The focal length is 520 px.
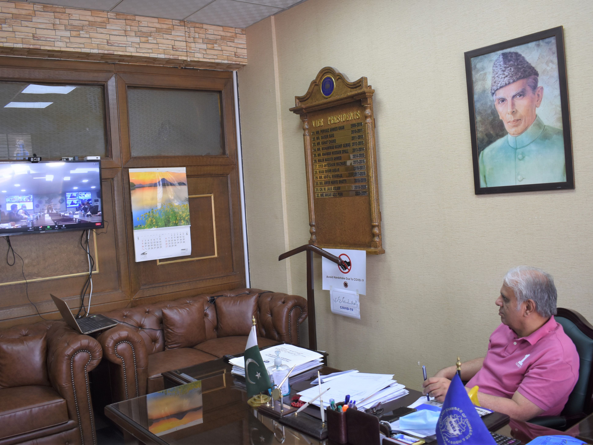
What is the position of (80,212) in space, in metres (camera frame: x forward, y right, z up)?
(3.96, -1.64, 0.08)

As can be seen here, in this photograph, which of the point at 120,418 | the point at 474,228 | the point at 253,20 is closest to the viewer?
the point at 120,418

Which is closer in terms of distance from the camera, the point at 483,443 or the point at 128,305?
the point at 483,443

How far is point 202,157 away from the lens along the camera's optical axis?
463 cm

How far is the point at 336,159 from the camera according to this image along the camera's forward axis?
381cm

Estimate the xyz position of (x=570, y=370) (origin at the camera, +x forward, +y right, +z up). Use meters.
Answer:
(2.00, 1.04, -0.56)

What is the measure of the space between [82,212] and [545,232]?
3.17m

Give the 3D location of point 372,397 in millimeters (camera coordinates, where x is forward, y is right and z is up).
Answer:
(1990, 287, -662)

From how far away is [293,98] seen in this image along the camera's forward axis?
167 inches

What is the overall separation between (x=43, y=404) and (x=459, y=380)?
2675 millimetres

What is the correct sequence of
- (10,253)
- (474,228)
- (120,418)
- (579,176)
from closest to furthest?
(120,418), (579,176), (474,228), (10,253)

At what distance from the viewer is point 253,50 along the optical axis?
4.64m

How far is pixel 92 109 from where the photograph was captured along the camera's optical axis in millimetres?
4186

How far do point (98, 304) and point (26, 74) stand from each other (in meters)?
1.82

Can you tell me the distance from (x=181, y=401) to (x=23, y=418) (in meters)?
1.38

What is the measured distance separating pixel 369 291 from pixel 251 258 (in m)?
1.48

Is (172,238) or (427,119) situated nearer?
(427,119)

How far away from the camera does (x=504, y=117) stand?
283 cm

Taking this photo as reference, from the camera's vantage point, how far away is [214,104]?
4791 millimetres

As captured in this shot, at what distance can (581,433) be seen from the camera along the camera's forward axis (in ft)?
5.39

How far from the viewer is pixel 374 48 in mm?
3558

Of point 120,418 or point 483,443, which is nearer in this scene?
point 483,443

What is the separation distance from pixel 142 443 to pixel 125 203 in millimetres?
2545
